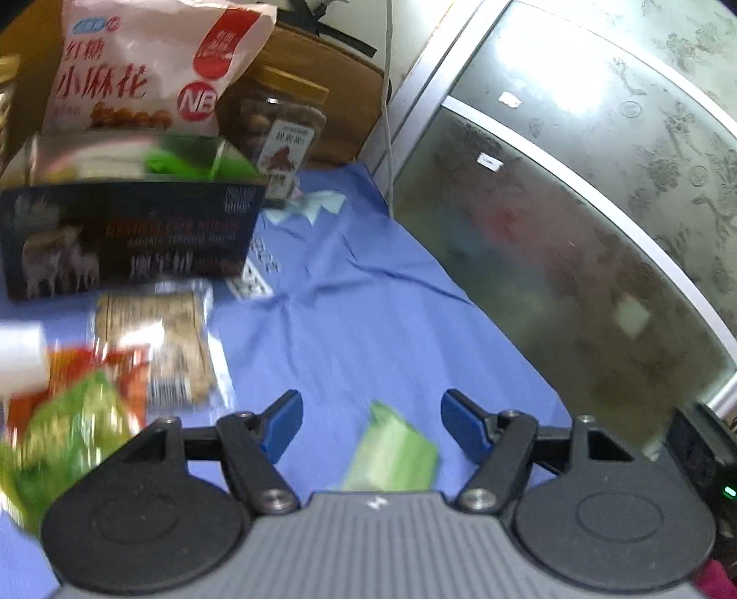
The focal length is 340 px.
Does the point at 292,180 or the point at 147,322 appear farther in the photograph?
the point at 292,180

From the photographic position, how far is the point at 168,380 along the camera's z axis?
0.515 ft

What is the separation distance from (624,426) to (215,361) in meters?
0.57

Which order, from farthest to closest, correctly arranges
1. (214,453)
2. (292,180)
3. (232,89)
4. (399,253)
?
(399,253), (292,180), (232,89), (214,453)

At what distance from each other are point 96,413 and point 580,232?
551 millimetres

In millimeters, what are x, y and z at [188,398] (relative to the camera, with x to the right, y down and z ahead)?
(-101, 44, 160)

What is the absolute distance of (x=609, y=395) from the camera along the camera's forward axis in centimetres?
43.8

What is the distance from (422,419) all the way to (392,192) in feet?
1.51

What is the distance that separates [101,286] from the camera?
173 millimetres

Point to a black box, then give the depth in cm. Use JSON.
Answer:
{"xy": [125, 235], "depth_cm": 16.6}

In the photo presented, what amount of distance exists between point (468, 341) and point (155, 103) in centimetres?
40.0

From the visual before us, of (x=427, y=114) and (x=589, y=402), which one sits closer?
(x=589, y=402)

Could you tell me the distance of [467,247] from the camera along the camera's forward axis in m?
0.54

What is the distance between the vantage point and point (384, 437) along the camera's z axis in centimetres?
20.5

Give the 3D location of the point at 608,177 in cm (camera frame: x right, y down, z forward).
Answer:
(33.1, -19.9, 37.9)

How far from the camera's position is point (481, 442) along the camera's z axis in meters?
0.10

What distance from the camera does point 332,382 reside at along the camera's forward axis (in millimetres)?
224

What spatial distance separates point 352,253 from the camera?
1.212ft

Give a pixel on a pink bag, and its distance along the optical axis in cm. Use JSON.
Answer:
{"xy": [152, 65], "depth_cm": 18.7}
